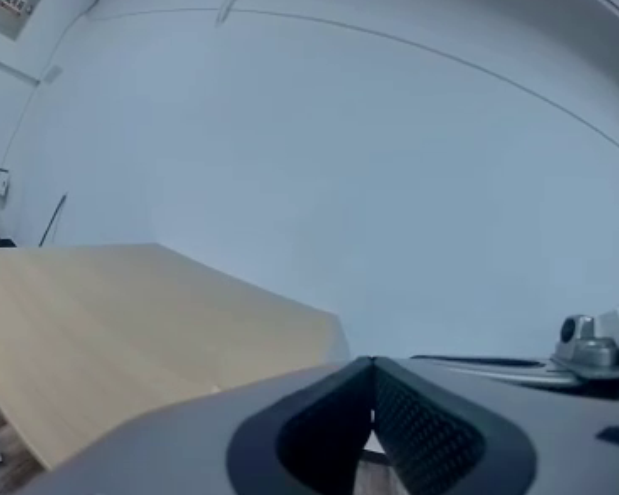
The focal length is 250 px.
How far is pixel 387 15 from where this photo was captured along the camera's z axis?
0.947 metres

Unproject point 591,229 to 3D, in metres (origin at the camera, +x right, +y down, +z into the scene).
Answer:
(1.380, -0.067, 0.788)

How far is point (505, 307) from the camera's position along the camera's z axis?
0.927 meters

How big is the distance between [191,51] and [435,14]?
52.48 inches

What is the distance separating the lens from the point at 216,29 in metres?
1.143

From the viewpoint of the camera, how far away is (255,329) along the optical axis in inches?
30.38

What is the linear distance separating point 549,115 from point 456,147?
1.891 ft

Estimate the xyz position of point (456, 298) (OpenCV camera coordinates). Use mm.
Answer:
(627, 236, 977)

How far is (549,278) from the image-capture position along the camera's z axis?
0.866m

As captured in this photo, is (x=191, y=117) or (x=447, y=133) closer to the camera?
(x=447, y=133)

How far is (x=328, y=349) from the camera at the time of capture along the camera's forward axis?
80.5 cm

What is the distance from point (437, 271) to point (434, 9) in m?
1.360

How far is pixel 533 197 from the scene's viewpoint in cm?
86.1

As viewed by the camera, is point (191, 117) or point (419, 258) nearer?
point (419, 258)

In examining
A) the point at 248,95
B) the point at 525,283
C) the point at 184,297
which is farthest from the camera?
the point at 248,95

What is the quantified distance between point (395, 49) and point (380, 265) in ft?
3.363

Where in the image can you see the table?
(112,322)

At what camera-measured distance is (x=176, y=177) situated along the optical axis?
1.223 meters
